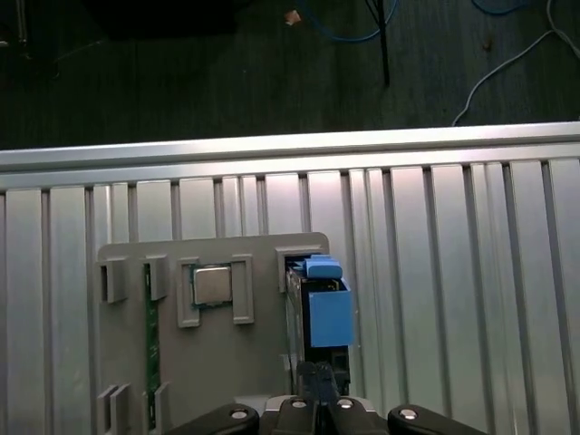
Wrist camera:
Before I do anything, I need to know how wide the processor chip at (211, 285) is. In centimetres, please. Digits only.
3.1

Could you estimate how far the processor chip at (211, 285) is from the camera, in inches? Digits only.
11.9

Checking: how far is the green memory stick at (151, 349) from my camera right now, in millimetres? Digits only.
289

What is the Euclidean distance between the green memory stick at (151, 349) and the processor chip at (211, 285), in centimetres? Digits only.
6.9

